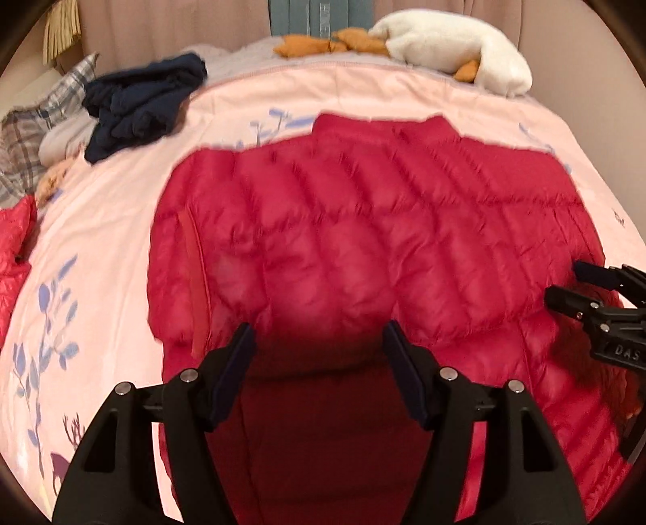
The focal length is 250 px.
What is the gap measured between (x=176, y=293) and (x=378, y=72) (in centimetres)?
58.1

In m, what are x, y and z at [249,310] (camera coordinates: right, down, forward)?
(-0.037, 0.025, 0.124)

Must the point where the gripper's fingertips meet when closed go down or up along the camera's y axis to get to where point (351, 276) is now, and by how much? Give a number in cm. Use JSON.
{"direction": "up", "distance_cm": 2.7}

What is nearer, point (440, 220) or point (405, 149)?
point (440, 220)

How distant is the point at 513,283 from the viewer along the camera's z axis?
0.423 ft

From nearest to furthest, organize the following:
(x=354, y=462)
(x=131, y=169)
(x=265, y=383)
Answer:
(x=354, y=462) < (x=265, y=383) < (x=131, y=169)

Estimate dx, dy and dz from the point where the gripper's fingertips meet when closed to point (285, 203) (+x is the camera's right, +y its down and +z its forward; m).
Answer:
(-0.022, -0.072, 0.020)

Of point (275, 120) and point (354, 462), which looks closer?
point (354, 462)

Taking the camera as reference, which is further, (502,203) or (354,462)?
(502,203)

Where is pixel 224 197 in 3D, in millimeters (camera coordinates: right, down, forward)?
(-62, -42, 149)

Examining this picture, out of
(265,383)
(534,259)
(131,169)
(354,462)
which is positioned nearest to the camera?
(354,462)

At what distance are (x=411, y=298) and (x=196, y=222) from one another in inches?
5.28

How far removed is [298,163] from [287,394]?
0.490 feet

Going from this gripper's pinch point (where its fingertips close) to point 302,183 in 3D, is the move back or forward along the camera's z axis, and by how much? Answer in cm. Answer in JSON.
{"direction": "forward", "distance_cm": 2.7}

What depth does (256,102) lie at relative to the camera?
1.445 ft

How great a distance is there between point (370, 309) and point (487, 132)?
1.569ft

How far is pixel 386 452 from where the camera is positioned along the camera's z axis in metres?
0.09

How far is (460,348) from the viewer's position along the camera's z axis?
4.69 inches

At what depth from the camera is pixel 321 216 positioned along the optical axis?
147 mm

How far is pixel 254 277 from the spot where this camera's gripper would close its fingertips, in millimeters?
45

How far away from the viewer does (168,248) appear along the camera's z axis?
0.15 meters

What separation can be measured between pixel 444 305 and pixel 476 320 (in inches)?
0.93

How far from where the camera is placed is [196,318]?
123mm

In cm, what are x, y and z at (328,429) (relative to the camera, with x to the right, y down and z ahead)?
(0.4, 8.1, 10.2)

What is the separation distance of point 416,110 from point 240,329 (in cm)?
49.4

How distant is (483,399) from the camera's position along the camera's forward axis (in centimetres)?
6.2

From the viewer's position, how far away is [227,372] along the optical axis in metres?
0.08
